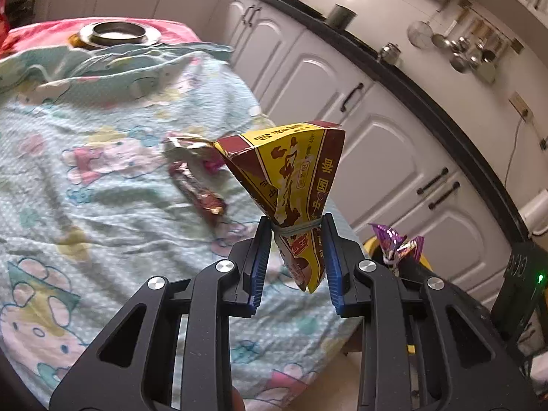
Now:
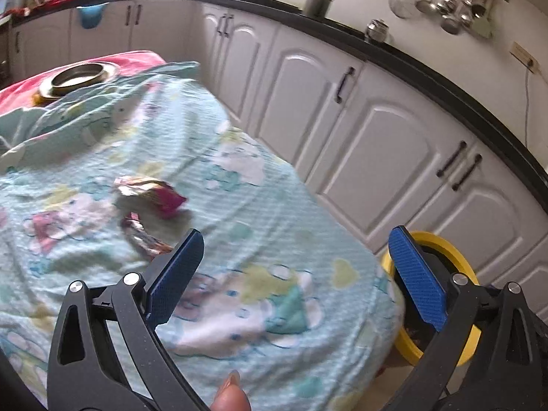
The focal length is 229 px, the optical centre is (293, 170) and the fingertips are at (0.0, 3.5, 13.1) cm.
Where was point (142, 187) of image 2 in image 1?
[193, 144]
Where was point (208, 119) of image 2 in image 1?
[242, 101]
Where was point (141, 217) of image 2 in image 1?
[189, 168]
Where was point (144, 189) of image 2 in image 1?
[195, 145]
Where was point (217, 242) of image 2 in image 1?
[248, 199]
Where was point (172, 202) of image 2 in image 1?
[218, 161]
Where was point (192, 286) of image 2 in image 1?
[228, 230]
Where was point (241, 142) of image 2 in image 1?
[268, 127]
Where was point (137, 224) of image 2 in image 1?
[187, 173]
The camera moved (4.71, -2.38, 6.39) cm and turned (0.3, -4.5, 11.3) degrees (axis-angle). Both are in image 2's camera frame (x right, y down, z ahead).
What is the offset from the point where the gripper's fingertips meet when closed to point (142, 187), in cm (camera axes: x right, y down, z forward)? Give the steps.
Same point in image 1: (193, 144)
Lens distortion: too large to triangulate
Depth ≈ 17.6 cm
Right of the camera ≈ -13.8 cm
Down from the camera ≈ 1.6 cm
From the fingertips = (right, down, depth) − fingertips = (-13.8, 1.6, 17.6) − (0.0, 3.5, 13.1) = (-13.8, -1.9, 4.5) cm
Between the fingers? no
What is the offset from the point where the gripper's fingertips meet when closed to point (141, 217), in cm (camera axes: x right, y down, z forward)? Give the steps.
Same point in image 1: (189, 168)
Lens distortion: too large to triangulate
Depth ≈ 16.9 cm
Right of the camera ≈ -13.7 cm
Down from the camera ≈ 4.2 cm
From the fingertips = (right, down, depth) − fingertips = (-13.7, 4.2, 16.9) − (0.0, 3.5, 13.1) = (-13.7, 0.7, 3.8) cm
Between the fingers? no
